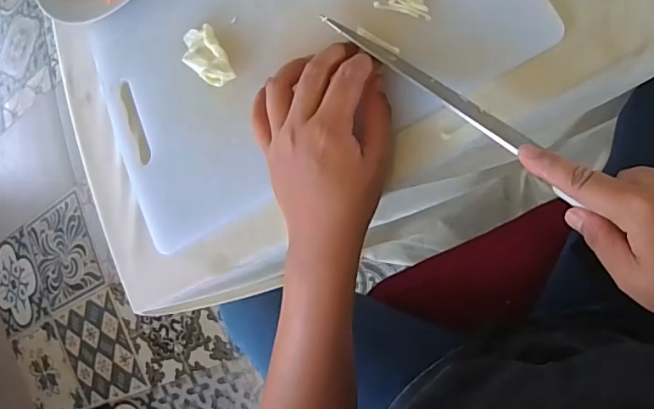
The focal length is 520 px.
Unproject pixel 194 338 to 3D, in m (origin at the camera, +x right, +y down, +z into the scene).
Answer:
(-0.337, 0.342, 1.269)

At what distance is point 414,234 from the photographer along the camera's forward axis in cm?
103.8

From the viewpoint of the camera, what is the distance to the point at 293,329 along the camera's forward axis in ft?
1.185

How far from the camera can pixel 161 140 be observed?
41.0 centimetres

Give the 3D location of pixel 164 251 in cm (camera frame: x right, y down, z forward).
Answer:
(-13.2, 4.1, 41.1)

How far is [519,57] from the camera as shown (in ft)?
1.052

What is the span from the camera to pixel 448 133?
344 millimetres

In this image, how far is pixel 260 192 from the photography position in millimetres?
384

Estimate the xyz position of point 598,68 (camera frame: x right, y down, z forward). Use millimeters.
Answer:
(184, -89, 312)

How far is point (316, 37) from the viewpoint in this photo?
36.1cm

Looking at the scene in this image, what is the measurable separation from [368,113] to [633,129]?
385 millimetres

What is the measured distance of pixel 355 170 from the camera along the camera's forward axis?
12.73 inches

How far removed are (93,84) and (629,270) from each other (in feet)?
1.477

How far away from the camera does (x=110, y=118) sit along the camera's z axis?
43.3 centimetres
